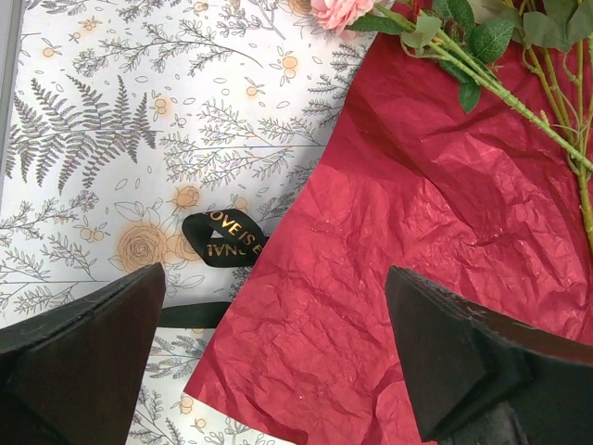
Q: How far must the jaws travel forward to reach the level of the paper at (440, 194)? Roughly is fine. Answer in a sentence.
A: In the pointing direction, the distance still to close between the jaws and the paper at (440, 194) is 15 cm.
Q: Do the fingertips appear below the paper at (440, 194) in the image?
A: Yes.
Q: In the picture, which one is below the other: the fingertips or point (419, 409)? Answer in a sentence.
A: In the picture, point (419, 409) is below the fingertips.
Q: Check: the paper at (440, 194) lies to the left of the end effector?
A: No
